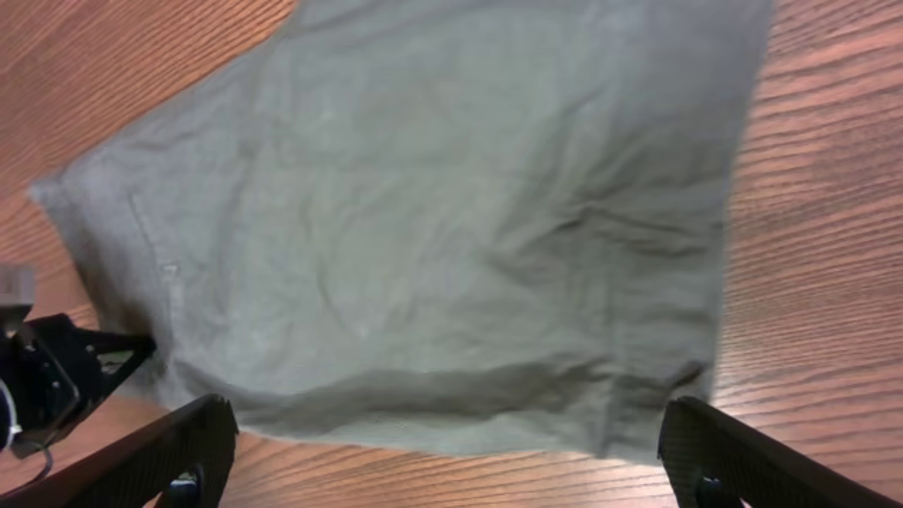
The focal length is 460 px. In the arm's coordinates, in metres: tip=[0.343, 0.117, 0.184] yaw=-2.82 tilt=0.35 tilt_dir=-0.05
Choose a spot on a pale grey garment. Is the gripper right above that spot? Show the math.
Pale grey garment: pixel (400, 226)
Spot straight below the gripper: (554, 218)
Gap right in the picture ≈ -0.099 m
Gap up in the picture ≈ -0.013 m
Picture right, in the arm's axes = (cos(yaw), sin(yaw)) = (cos(-2.82), sin(-2.82)) = (-0.949, -0.316)
Picture up, in the arm's axes = (-sin(yaw), cos(yaw)) = (0.316, -0.949)
Move = gap right × picture right + gap up × picture up = -0.099 × (-0.949, -0.316) + (-0.013) × (0.316, -0.949) = (0.090, 0.044) m
New position = tip + move = (0.343, 0.117) + (0.090, 0.044) = (0.433, 0.161) m
Length of the move = √(0.090² + 0.044²) = 0.100 m
Lined up (within 0.02 m)? 0.100 ≥ 0.02, so no
